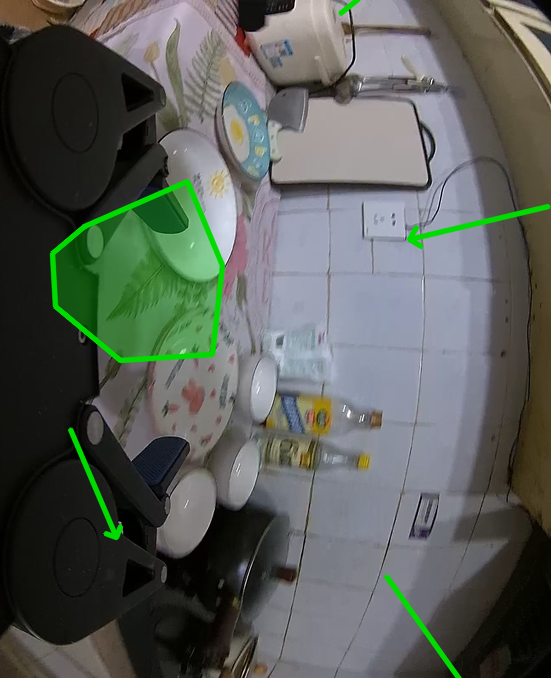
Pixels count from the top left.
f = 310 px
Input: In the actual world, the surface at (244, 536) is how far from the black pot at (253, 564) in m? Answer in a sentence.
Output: That's roughly 0.054 m.
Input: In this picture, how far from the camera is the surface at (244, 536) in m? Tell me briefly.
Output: Approximately 0.459 m.
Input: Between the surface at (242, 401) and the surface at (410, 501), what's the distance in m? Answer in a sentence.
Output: My estimate is 0.446 m.
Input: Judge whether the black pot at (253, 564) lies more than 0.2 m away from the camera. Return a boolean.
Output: true
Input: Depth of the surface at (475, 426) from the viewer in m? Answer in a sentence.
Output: The surface at (475, 426) sits about 0.515 m away.
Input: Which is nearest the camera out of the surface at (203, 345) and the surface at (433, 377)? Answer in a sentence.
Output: It looks like the surface at (203, 345) is nearer.
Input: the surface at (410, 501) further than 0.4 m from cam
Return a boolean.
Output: true
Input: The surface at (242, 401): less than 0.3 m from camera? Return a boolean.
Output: false
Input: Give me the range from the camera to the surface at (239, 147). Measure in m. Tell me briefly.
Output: 0.515 m from the camera.
